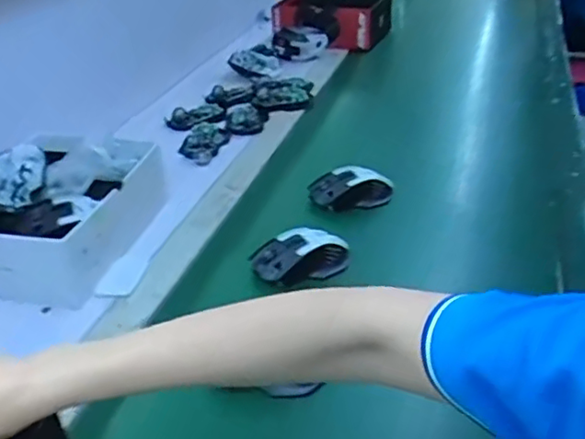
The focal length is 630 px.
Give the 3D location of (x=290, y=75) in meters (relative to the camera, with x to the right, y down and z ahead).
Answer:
(-0.005, -0.282, 1.227)

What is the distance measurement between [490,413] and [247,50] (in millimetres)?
1101

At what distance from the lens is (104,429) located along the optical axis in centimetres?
45.3

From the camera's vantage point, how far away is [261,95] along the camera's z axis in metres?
1.133

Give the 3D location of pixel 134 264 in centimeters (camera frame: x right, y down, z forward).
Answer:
(-18.7, 5.3, 74.3)

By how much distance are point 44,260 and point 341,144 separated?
1035 millimetres

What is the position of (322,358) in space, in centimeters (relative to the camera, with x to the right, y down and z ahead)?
(1.8, 8.5, 38.9)

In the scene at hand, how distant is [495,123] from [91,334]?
107.0 cm

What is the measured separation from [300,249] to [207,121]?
1.524 feet

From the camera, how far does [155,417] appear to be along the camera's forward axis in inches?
17.67

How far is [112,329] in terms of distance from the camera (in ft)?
2.093

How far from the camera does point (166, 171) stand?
0.927 meters

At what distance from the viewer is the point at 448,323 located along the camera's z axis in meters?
0.348

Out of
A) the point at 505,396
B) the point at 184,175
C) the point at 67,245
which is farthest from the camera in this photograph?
the point at 184,175

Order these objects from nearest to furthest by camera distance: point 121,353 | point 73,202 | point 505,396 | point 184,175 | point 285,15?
1. point 505,396
2. point 121,353
3. point 73,202
4. point 184,175
5. point 285,15

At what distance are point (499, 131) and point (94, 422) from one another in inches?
45.30

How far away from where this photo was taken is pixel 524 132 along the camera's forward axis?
1272 millimetres

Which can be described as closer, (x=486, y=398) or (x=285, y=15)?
(x=486, y=398)

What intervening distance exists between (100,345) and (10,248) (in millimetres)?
306

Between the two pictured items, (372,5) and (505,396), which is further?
(372,5)

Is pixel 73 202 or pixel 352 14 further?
pixel 352 14

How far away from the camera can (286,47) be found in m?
1.357

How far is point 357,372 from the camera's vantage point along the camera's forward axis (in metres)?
0.395
